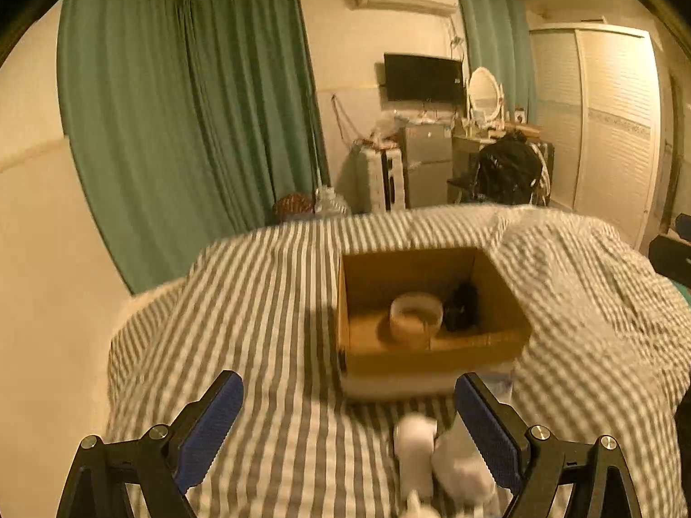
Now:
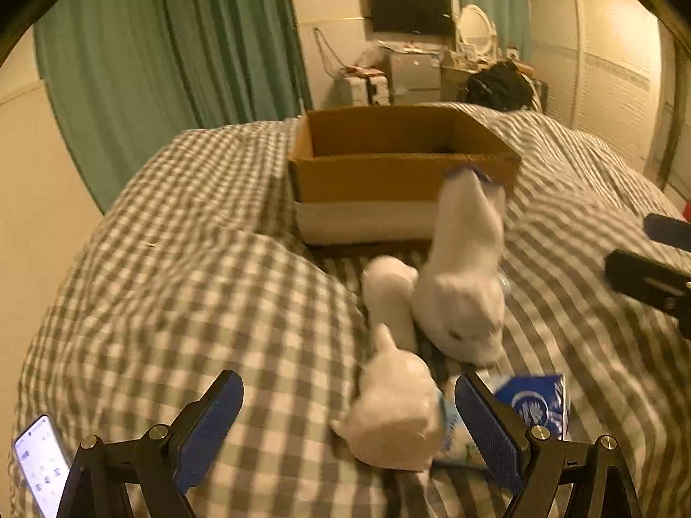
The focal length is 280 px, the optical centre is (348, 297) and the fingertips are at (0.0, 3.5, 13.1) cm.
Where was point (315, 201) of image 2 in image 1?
[357, 374]
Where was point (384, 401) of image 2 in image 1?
out of view
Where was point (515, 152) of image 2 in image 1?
[527, 315]
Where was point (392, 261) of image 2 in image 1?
[418, 421]
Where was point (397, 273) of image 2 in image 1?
[421, 434]
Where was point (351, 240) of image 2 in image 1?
[385, 397]
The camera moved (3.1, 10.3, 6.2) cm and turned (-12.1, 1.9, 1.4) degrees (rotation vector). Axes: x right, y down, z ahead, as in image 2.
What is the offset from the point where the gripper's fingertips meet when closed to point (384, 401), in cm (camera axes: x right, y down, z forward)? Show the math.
Same point in image 1: out of view, so can't triangulate
Depth by eye ~ 11.0 cm
Right of the camera ~ 1.5 cm
Down from the camera ~ 4.3 cm
Offset = (right, down, depth) - fingertips = (1.5, 4.3, 11.0) - (0.0, 3.5, 13.1) = (1.5, 0.8, -2.1) cm
Between the fingers? yes
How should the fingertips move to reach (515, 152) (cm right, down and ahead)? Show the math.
Same point in image 1: (527, 315)
Lens distortion: too large to triangulate
Depth by eye ~ 20.7 cm
Right of the camera ~ 16.0 cm
Down from the camera ~ -13.9 cm
Offset = (right, down, depth) - fingertips = (16.0, -13.9, 20.7) - (0.0, 3.5, 13.1) = (16.0, -17.4, 7.6) cm
Between the fingers? no
